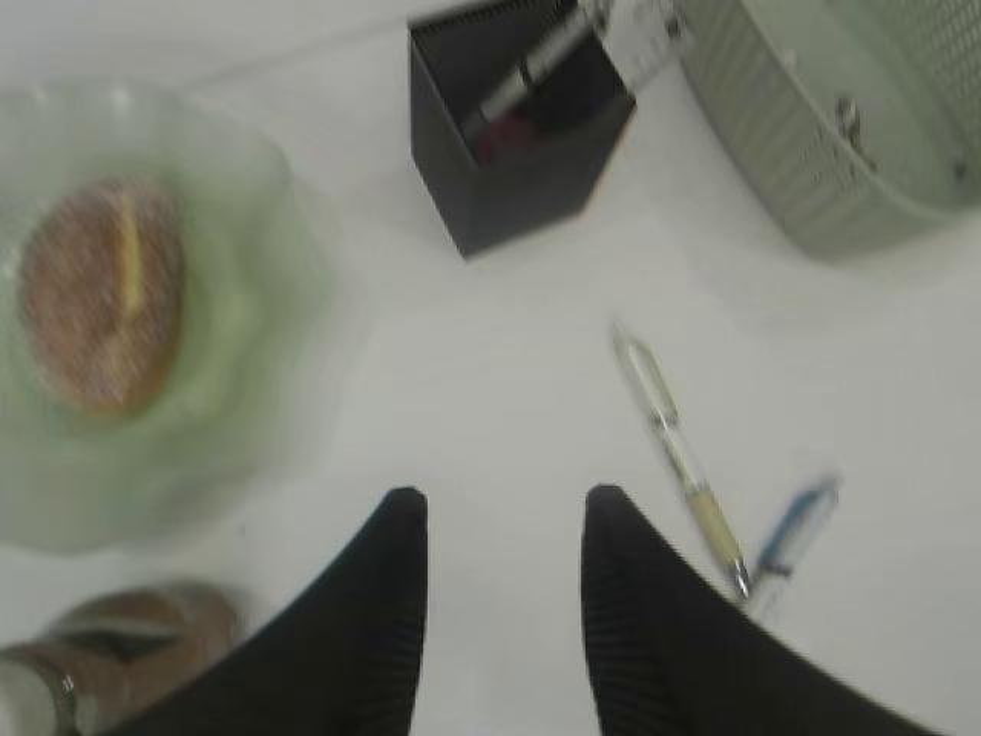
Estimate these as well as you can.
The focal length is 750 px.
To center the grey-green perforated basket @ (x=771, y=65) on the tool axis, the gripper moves 5 in right and 3 in up.
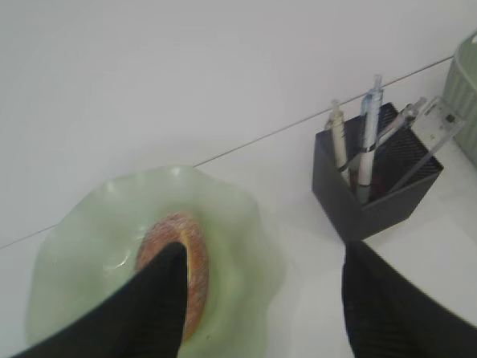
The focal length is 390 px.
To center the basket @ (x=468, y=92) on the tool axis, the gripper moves 7 in right and 0 in up.
